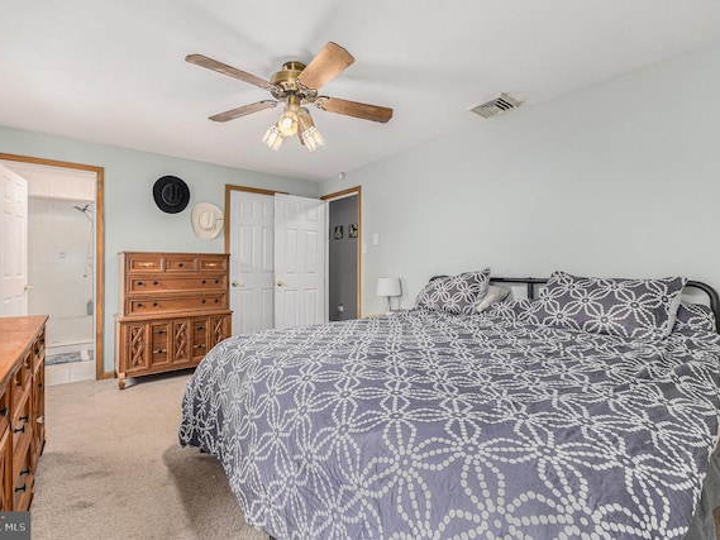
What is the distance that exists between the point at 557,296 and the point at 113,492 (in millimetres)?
2705

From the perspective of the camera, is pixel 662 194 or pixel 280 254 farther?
pixel 280 254

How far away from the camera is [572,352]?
1.72 meters

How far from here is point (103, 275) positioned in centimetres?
367

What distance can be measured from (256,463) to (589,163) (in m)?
2.77

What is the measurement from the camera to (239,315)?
454cm

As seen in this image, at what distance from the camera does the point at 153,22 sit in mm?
1850

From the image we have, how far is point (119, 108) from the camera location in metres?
2.82

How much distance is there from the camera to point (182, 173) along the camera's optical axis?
163 inches

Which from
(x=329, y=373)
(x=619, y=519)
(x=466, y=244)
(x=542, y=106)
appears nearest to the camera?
(x=619, y=519)

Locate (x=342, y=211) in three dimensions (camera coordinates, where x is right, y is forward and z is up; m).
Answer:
(-0.28, 5.52, 0.88)

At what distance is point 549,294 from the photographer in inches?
94.5

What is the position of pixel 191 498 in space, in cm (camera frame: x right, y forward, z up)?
(-83, 176, -112)

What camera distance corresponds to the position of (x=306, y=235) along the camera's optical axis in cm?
500

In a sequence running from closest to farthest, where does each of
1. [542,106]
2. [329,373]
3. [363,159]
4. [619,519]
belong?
[619,519] < [329,373] < [542,106] < [363,159]

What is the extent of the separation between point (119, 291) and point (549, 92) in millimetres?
4279

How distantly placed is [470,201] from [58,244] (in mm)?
5942

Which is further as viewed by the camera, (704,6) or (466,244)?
(466,244)

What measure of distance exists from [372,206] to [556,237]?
2127mm

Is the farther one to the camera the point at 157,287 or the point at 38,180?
the point at 38,180

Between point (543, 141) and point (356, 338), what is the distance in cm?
215

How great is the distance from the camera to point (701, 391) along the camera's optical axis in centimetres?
127

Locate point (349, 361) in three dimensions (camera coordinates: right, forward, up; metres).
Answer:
(-0.05, 1.55, -0.39)
